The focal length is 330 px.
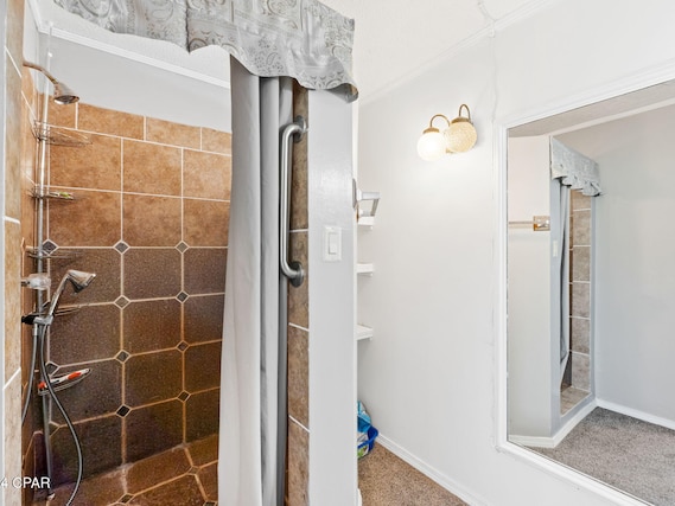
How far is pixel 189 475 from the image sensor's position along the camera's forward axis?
173cm

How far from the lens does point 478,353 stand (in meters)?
1.63

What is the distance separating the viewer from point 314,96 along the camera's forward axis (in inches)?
41.3

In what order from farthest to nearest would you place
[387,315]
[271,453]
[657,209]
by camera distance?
[387,315], [657,209], [271,453]

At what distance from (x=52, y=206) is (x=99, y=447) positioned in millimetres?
1268

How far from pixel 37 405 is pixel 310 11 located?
2.11 meters

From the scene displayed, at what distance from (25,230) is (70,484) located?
4.19 ft

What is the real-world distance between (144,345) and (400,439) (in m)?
1.63

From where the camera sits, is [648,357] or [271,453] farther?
[648,357]

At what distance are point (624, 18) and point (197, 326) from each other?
2517 mm

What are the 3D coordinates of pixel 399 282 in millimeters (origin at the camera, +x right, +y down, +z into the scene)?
(396, 189, 2064)

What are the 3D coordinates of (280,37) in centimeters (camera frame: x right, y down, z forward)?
(-17, -64, 97)

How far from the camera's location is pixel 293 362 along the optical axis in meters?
1.08

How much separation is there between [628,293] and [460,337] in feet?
2.38

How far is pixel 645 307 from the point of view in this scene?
4.17 feet

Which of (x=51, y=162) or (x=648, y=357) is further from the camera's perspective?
(x=51, y=162)

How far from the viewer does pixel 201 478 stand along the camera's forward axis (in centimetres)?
171

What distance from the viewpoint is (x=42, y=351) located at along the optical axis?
1.43m

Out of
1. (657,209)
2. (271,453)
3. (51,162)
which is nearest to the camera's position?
(271,453)

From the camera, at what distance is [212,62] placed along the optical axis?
2011 millimetres

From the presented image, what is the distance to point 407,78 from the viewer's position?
197 centimetres

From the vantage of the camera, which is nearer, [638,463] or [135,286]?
[638,463]

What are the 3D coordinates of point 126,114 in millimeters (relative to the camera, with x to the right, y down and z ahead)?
(-1167, -768, 1832)
